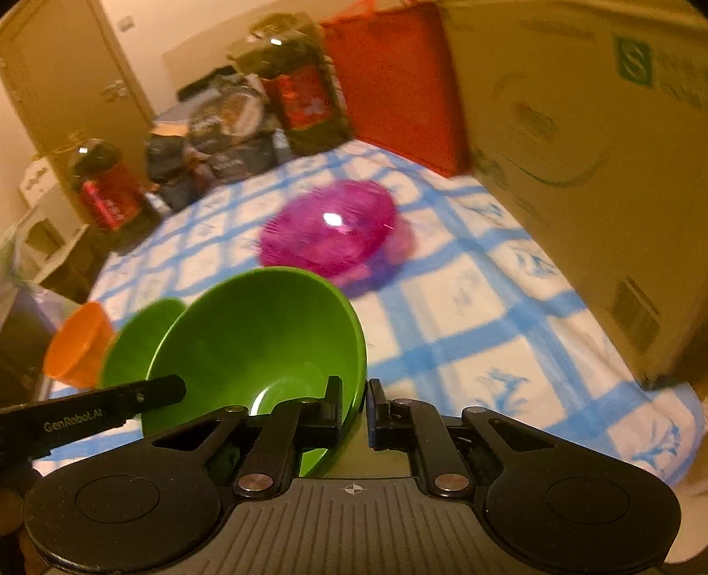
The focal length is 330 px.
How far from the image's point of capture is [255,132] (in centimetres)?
63.5

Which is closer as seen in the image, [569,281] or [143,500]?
[143,500]

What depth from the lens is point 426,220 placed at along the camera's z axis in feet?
1.394

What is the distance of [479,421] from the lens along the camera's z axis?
0.259 ft

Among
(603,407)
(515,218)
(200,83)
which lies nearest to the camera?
(603,407)

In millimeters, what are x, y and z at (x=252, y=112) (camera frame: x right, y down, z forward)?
(-210, -371, 612)

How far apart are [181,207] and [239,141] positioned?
22.2 cm

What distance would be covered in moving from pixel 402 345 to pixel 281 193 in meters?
0.417

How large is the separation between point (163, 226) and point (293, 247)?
0.469 m

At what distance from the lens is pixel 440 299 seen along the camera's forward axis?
33.3 cm

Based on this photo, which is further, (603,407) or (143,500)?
(603,407)

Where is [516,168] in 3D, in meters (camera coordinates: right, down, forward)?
(0.183, -0.137, 0.331)

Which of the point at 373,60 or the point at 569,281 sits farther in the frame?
the point at 373,60

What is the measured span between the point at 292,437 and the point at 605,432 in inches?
10.02

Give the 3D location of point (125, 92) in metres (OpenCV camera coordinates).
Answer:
(-1.334, -1.176, 1.375)

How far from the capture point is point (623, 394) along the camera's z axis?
0.197 meters

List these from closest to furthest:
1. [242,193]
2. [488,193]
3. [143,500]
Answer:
[143,500]
[488,193]
[242,193]

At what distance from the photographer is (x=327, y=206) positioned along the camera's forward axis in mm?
460

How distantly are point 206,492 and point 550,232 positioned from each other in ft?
1.188

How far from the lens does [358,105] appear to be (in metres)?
0.599

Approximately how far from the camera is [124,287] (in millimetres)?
566

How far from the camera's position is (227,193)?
2.263ft

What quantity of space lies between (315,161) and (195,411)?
0.597 m
